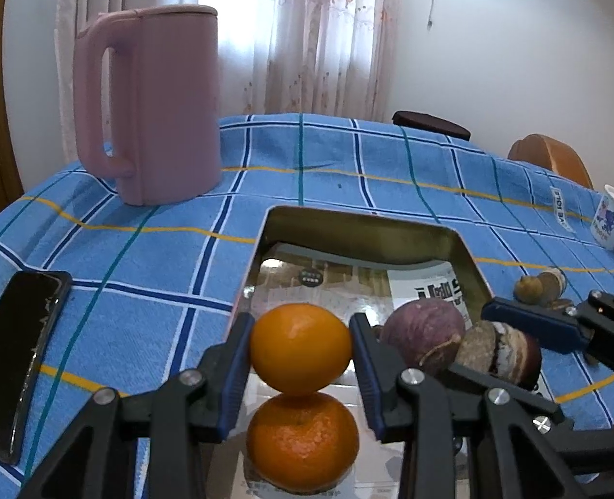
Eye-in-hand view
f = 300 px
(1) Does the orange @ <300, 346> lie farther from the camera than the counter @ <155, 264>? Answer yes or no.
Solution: No
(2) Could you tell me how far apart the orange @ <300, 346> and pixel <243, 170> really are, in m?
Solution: They're about 0.314 meters apart.
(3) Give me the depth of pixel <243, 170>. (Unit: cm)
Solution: 36.6 centimeters from the camera.
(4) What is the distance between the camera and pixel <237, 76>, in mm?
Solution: Pixel <237, 76> sits about 1020 millimeters away.
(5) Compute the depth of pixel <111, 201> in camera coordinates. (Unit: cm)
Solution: 28.4 centimeters from the camera.
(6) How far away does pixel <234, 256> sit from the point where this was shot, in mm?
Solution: About 226 millimeters from the camera.
